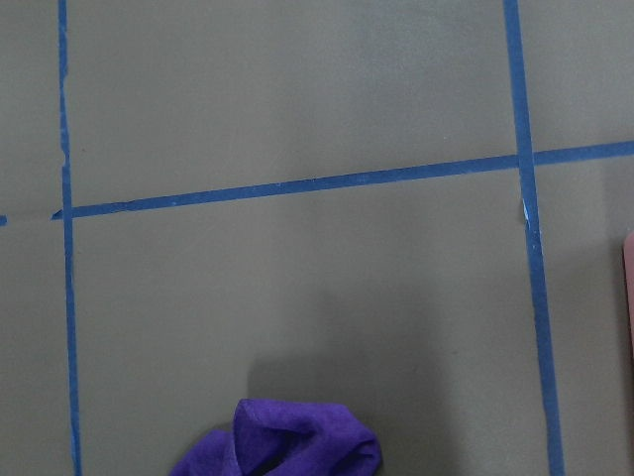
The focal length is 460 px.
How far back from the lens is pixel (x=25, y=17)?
Pixel (x=25, y=17) sits about 45.7 centimetres away.
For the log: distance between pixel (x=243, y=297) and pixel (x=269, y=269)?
~3.4 centimetres
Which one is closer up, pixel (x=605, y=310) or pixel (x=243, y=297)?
Pixel (x=605, y=310) is closer to the camera.
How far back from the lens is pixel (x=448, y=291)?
Pixel (x=448, y=291) sits about 34.9 centimetres away.
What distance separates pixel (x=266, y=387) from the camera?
Estimated at 38.1 centimetres.
